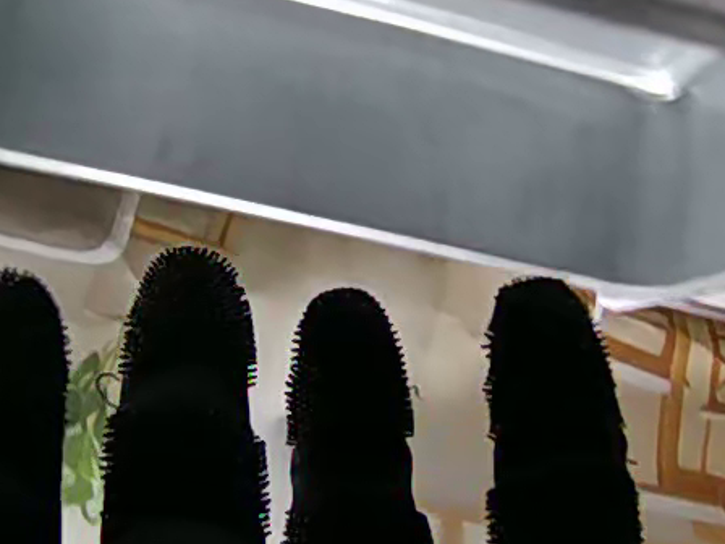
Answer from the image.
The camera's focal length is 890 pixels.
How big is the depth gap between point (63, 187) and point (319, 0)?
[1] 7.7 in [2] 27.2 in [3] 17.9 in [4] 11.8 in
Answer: [3]
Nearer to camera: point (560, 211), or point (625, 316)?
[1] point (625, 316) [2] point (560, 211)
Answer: [2]
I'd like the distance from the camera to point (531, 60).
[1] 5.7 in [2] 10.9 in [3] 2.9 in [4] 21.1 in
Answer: [2]
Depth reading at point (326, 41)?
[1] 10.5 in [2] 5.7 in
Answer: [1]
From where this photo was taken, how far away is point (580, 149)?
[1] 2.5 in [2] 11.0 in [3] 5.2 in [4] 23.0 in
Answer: [2]
